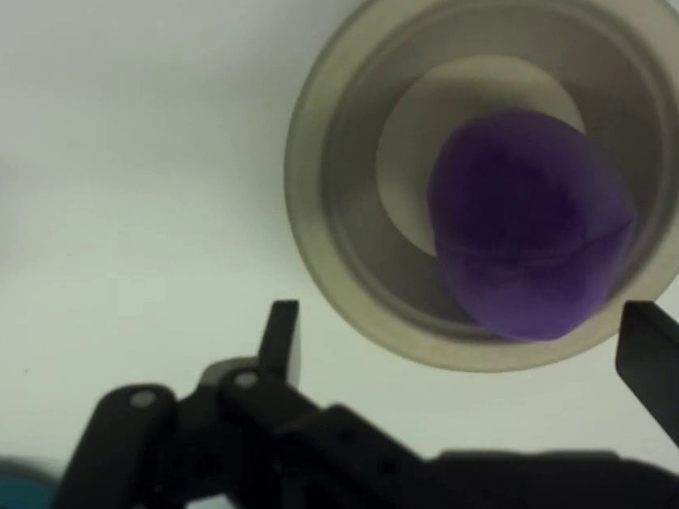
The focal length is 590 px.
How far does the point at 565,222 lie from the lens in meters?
0.17

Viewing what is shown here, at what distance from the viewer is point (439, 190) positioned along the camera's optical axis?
0.670 feet

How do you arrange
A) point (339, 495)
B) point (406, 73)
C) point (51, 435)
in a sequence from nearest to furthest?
point (339, 495) → point (406, 73) → point (51, 435)

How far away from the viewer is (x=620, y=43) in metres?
0.21

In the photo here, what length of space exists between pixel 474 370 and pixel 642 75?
12.9 centimetres

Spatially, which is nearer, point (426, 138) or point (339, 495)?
point (339, 495)

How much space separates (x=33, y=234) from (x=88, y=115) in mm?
62

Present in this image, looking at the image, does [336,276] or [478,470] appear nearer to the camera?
[478,470]

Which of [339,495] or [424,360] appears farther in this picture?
[424,360]

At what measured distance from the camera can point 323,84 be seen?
20.9 cm

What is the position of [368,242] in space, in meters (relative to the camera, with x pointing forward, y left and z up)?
(0.246, -0.012, 0.005)

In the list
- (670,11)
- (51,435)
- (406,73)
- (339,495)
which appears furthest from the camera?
(51,435)

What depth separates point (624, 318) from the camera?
0.15 m

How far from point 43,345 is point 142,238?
0.08 metres

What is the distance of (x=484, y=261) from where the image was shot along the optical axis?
18.5 centimetres

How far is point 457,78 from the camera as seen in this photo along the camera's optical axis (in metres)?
0.24

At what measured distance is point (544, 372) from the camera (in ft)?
0.94

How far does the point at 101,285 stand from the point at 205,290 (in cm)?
4.9

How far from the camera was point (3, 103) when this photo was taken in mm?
249

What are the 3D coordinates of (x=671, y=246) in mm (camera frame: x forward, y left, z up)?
(226, -127, 3)

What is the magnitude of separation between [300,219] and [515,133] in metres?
0.08

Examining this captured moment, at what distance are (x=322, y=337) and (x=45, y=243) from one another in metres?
0.13

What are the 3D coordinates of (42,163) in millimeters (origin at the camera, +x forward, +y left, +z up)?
(257, 129, 40)
